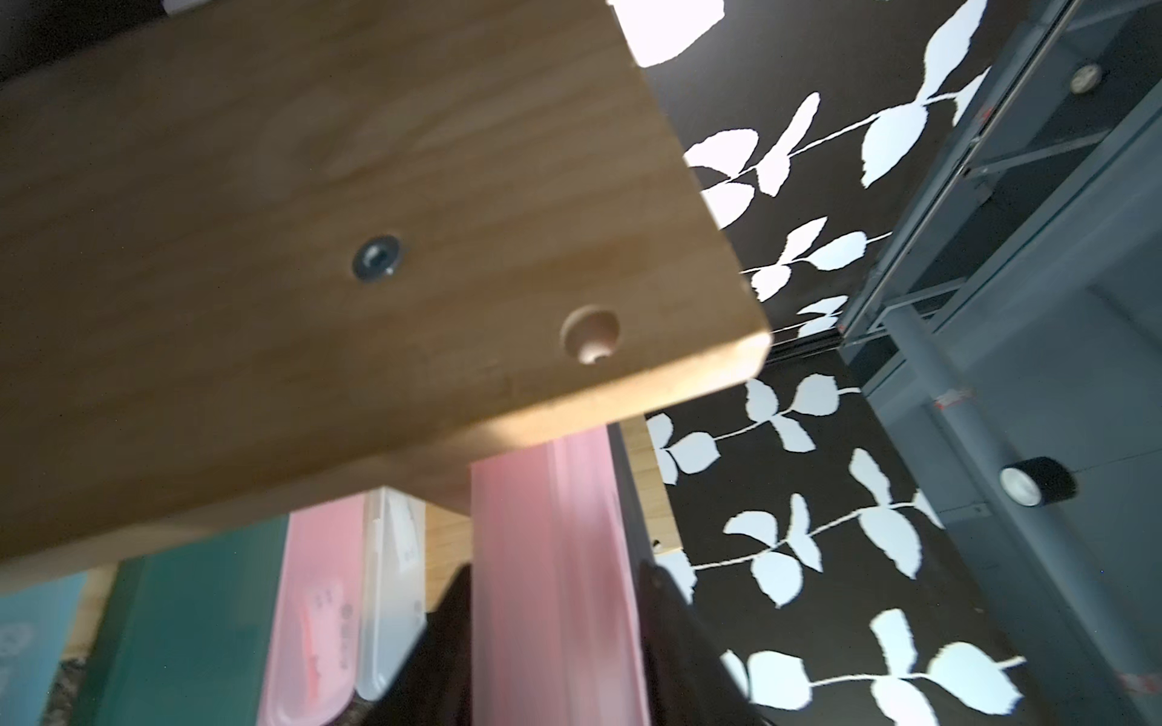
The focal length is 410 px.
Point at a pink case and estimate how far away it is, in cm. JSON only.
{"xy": [558, 671], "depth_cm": 6.4}
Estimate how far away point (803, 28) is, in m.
0.366
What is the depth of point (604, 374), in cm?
5.6
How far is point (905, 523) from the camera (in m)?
0.695
